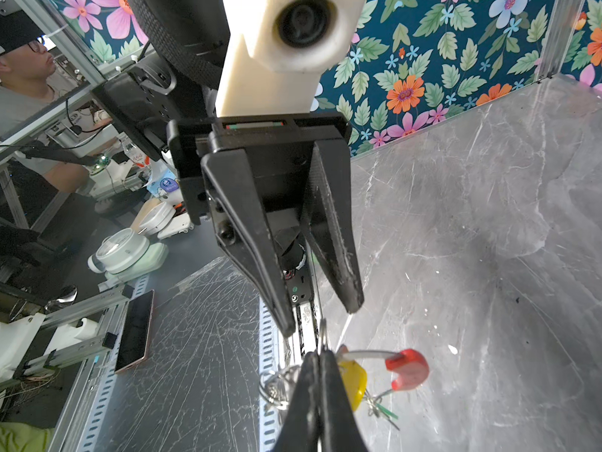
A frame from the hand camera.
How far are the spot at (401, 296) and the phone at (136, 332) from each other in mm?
around 584mm
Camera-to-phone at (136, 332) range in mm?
around 610mm
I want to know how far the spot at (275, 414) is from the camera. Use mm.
around 68mm
